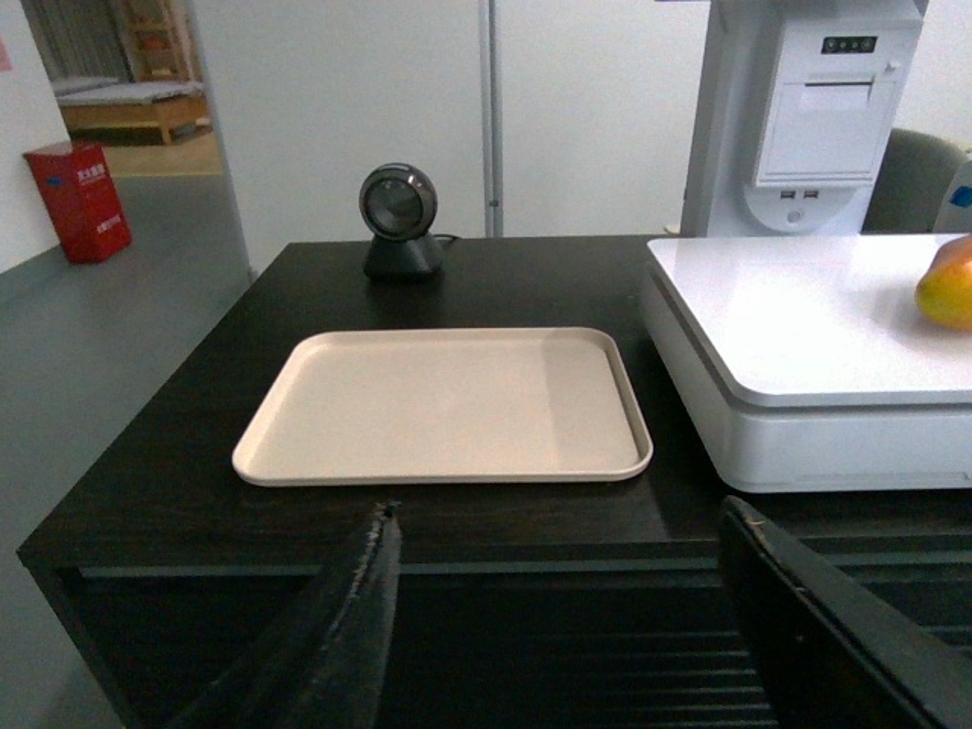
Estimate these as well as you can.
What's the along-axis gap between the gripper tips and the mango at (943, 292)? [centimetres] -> That'd be 28.9 centimeters.
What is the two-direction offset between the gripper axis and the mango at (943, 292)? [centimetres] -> Move 28.1 centimeters right and 8.3 centimeters down.
